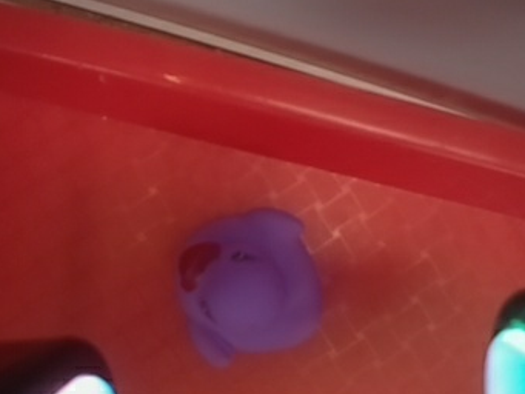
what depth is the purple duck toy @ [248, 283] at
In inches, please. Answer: 5.9 inches.
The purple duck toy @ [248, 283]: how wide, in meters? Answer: 0.040 meters.
